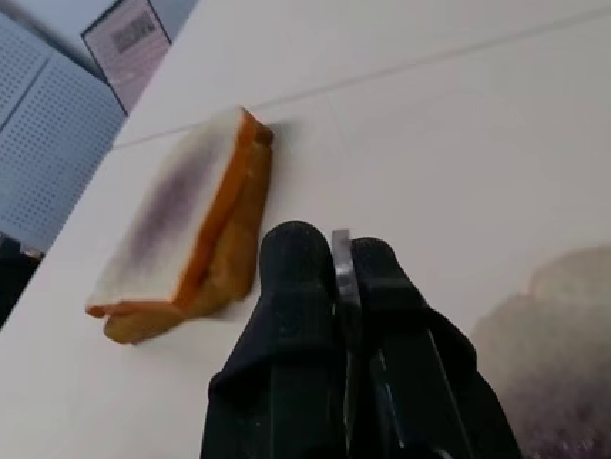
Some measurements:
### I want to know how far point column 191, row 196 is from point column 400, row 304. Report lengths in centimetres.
25.4

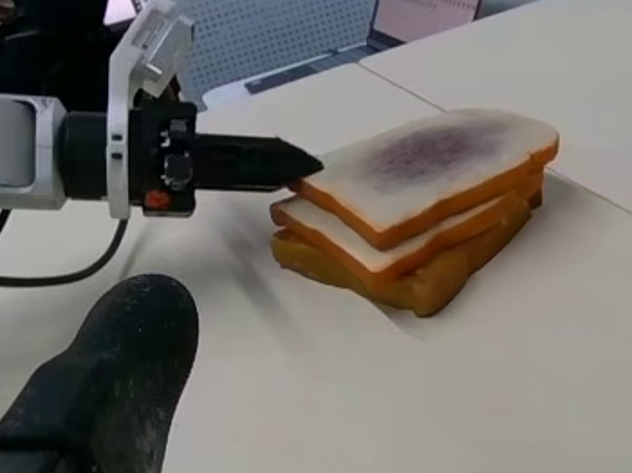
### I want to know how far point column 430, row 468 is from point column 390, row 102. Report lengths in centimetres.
41.9

